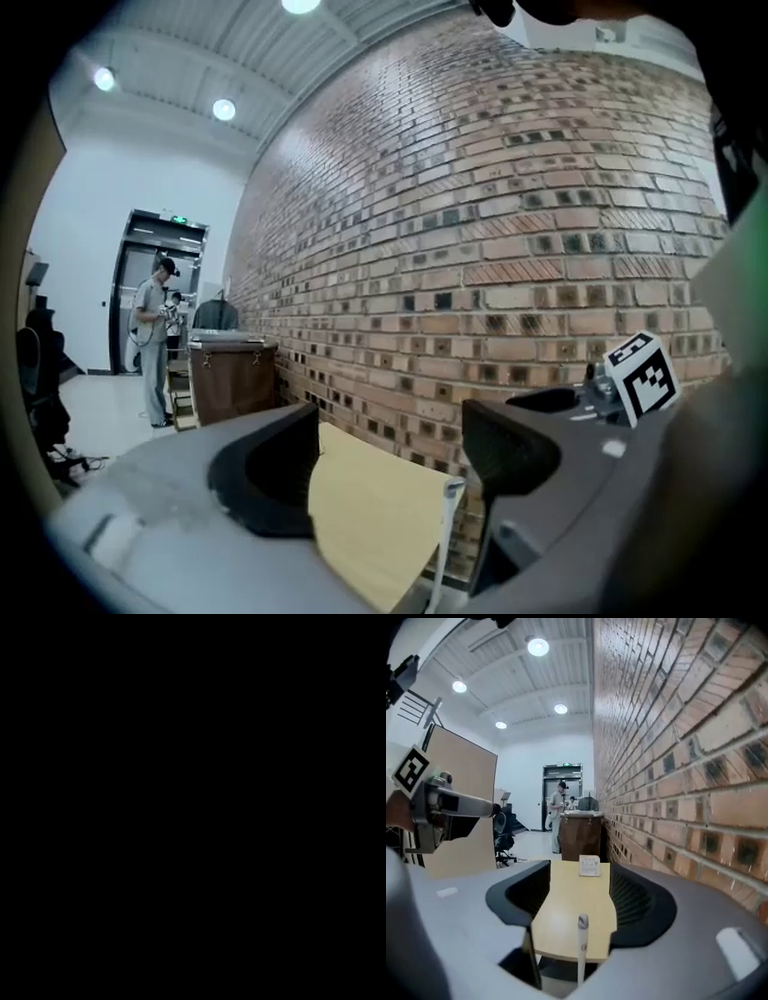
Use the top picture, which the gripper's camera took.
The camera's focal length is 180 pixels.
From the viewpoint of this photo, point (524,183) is 35 centimetres away.
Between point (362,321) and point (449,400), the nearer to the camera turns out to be point (449,400).
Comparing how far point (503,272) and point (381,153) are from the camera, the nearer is point (503,272).
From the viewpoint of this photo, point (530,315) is 34 centimetres away.
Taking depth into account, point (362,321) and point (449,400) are 37 centimetres apart.
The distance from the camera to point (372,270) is 61 centimetres.
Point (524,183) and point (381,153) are 59 centimetres apart.
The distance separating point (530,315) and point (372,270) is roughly 48 centimetres.
